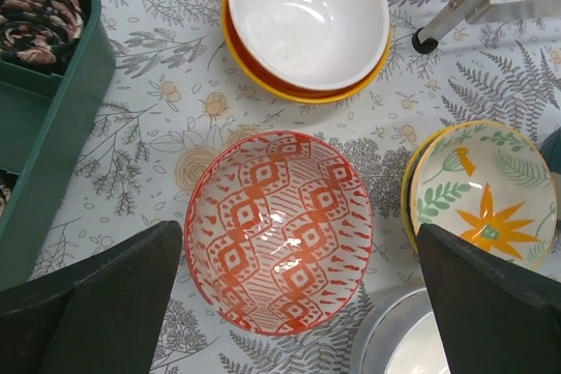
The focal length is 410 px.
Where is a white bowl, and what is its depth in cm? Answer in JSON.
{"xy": [308, 8], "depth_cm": 32.0}
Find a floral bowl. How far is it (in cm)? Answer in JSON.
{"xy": [481, 181], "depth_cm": 34.0}
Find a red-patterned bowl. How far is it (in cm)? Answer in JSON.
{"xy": [279, 226], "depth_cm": 28.1}
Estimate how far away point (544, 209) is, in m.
0.31
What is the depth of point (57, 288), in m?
0.08
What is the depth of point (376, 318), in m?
0.26
